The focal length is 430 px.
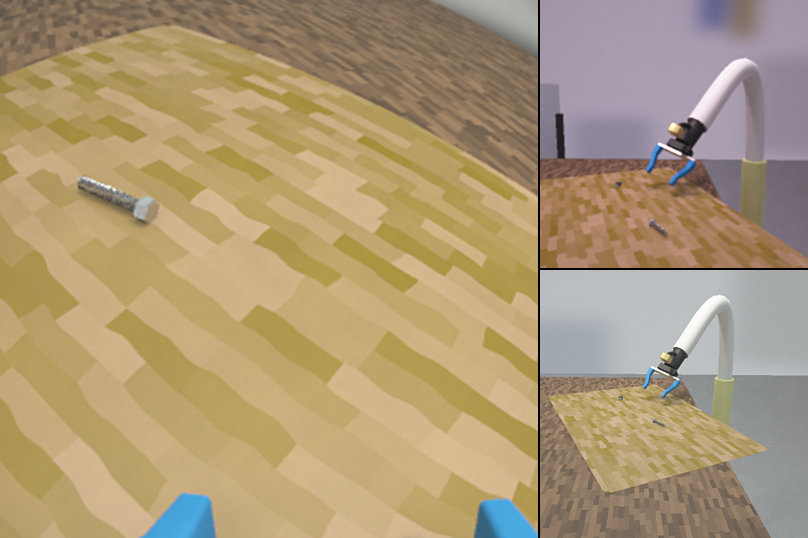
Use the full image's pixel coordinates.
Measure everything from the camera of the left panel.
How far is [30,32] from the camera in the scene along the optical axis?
0.459 meters

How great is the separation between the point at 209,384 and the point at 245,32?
46.5cm

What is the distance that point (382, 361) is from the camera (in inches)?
7.26

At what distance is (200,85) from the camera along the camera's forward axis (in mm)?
356

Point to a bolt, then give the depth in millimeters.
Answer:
[141,209], 220 millimeters

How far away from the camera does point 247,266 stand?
21.5 cm

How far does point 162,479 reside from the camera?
0.140 meters

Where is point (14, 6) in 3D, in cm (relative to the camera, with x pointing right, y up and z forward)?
(-45.4, 45.4, 57.2)

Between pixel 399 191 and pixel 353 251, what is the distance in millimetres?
76

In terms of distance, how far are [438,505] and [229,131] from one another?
0.882ft

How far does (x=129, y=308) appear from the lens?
190 mm

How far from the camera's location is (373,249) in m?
0.236

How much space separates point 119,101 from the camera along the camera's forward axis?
0.324 metres

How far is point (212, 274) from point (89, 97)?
0.740 ft

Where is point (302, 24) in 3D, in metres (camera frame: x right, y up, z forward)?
(0.033, 0.344, 0.546)
